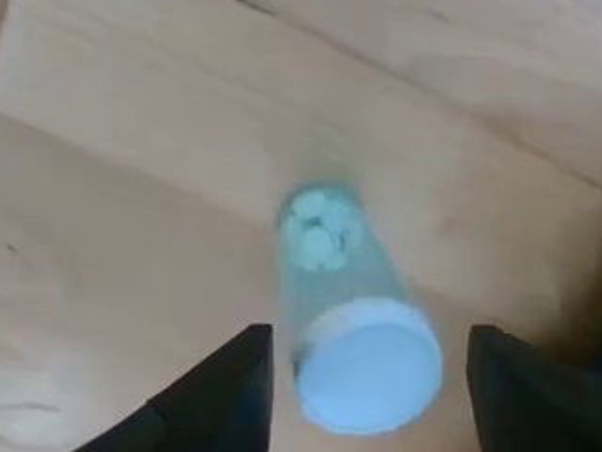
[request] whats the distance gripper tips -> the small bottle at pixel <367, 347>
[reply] 0.4 in
